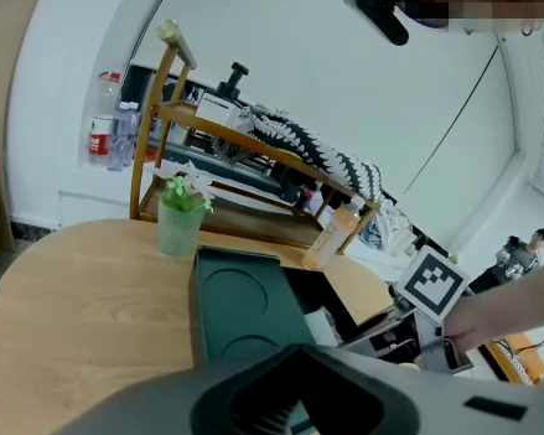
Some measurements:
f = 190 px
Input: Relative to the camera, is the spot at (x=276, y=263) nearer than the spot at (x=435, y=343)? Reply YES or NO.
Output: NO.
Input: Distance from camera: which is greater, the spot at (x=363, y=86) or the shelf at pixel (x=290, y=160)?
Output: The spot at (x=363, y=86).
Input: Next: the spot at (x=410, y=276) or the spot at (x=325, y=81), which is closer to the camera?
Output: The spot at (x=410, y=276).
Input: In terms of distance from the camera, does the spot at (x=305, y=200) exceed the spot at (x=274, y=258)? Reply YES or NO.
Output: YES.
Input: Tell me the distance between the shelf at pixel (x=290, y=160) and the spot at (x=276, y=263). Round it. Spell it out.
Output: Twenty-three centimetres.
